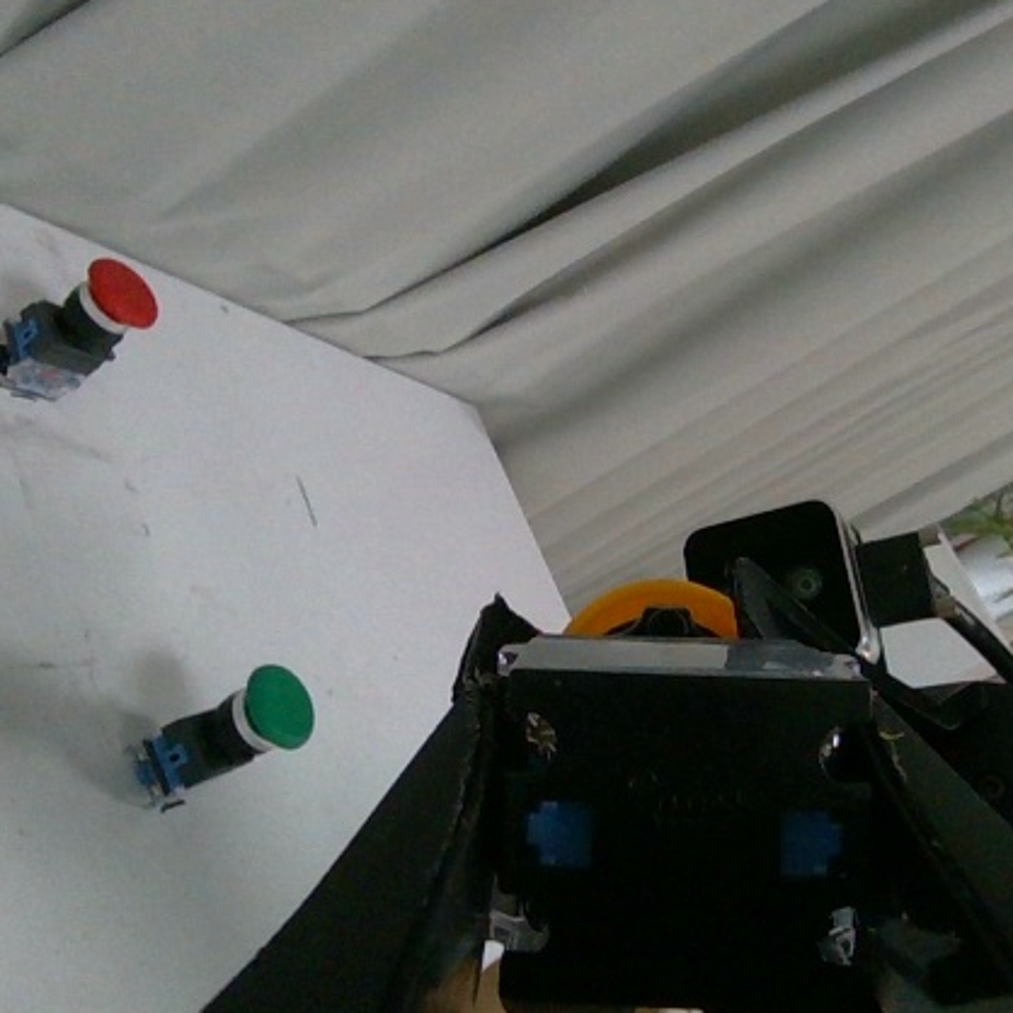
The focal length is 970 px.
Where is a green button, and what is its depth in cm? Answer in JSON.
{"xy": [277, 704], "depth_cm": 41.2}
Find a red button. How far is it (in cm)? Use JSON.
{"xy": [122, 292], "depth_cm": 45.6}
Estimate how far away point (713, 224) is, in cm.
78.0
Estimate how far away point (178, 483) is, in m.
0.54
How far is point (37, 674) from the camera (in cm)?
39.9
